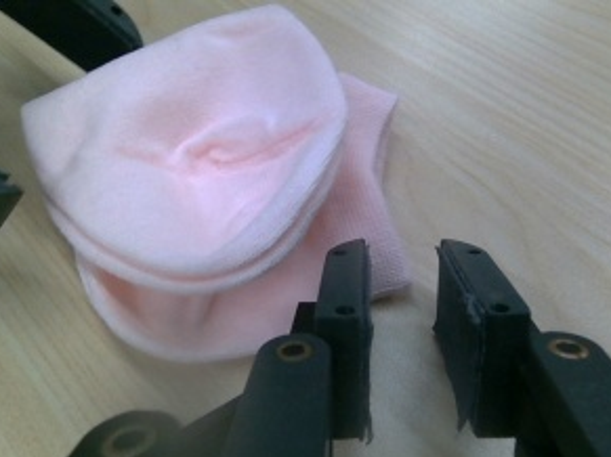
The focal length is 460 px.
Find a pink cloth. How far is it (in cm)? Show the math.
Pixel: (206, 149)
Endpoints: (76, 251), (389, 118)
Apparent span = √((389 - 76)² + (251 - 118)²) = 340 px
Physical span ≈ 9.1 cm
Distance from the camera = focal length × physical span / apparent span = 460 × 9.1 / 340 = 12.3 cm
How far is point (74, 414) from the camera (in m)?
0.10
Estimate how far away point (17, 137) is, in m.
0.14
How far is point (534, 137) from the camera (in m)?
0.15
